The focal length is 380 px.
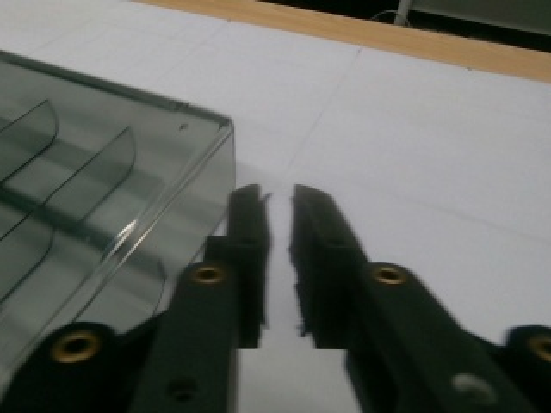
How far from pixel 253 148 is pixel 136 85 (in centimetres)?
11.0

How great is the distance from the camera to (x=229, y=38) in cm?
31.0

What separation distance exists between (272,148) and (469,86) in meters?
0.153

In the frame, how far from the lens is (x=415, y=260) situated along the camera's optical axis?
0.171 m

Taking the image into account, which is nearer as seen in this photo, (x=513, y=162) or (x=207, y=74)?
(x=513, y=162)

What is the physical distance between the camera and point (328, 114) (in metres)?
0.243

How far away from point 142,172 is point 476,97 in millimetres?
223

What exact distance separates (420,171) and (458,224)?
0.124ft

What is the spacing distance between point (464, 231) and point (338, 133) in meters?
0.089

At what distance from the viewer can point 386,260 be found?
17.0 cm

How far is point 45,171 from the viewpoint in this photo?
0.642ft

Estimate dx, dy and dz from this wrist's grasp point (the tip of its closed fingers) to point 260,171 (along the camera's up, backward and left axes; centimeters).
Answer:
(2.6, -9.2, 0.9)

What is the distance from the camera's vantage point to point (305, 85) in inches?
10.42

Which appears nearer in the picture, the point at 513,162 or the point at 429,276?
the point at 429,276

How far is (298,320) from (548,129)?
0.666 ft

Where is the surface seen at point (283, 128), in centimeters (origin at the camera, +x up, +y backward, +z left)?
(4.8, -23.1, -0.4)

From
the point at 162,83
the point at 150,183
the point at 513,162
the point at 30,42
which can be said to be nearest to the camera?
the point at 150,183

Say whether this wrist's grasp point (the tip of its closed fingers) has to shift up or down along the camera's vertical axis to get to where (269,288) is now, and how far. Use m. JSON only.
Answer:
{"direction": "down", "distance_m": 0.028}

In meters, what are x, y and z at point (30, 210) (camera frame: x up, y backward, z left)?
(-0.002, -0.178, 0.123)

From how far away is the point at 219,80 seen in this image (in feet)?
0.876

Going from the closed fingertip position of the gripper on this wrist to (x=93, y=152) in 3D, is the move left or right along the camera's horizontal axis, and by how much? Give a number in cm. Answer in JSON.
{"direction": "left", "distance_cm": 10.4}

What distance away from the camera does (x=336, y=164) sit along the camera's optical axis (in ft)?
0.692

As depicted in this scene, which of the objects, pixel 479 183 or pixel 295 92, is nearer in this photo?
pixel 479 183

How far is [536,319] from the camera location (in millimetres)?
155

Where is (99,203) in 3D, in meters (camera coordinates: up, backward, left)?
(0.001, -0.183, 0.089)

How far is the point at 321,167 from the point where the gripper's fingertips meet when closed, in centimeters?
10.3

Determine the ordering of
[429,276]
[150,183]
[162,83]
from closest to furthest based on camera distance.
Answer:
[429,276] → [150,183] → [162,83]
